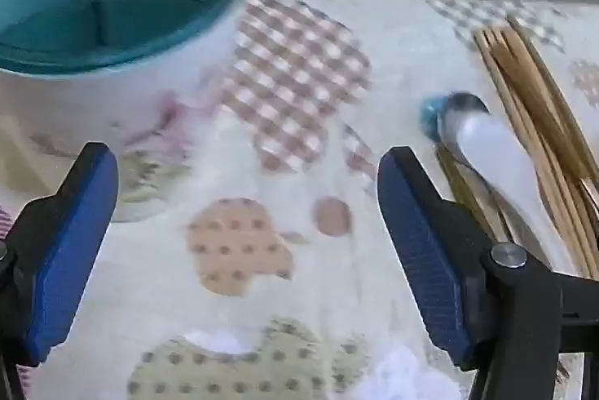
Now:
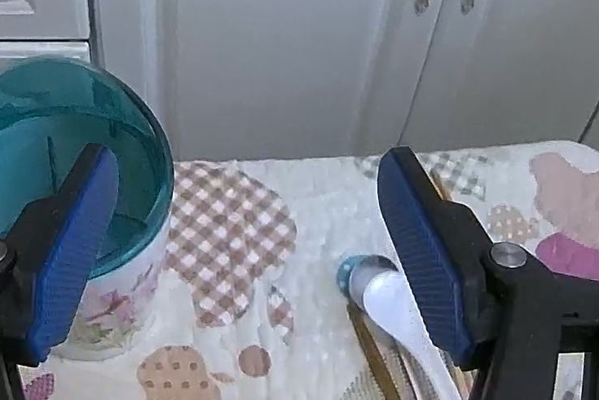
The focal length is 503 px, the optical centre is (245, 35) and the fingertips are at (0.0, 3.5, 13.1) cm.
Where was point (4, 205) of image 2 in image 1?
[23, 5]
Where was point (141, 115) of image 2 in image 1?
out of view
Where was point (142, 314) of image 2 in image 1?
[195, 151]
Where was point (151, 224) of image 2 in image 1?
out of view
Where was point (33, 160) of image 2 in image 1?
out of view
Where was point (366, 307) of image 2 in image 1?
[460, 151]
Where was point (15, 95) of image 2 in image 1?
out of view
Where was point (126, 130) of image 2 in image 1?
out of view
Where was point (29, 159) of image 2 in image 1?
out of view
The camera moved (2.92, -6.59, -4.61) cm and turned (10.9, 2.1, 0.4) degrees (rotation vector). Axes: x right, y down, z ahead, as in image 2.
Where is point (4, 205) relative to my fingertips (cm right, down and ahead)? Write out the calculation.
In image 1: (23, 5)
Lens distortion: too large to triangulate
Depth ≈ 23.9 cm
Right of the camera ≈ -13.1 cm
Down from the camera ≈ 9.2 cm
From the fingertips = (right, down, depth) - fingertips = (-13.1, 9.2, 23.9) - (0.0, 3.5, 13.1) = (-13.1, 5.7, 10.8) cm
Would closing now pinch that exact spot? no
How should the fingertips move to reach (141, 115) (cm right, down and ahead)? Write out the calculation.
In image 1: out of view, so can't triangulate
Depth ≈ 25.3 cm
Right of the camera ≈ -5.4 cm
Down from the camera ≈ 4.1 cm
From the fingertips = (right, down, depth) - fingertips = (-5.4, 4.1, 25.3) - (0.0, 3.5, 13.1) = (-5.4, 0.6, 12.2) cm
Would closing now pinch that exact spot? no
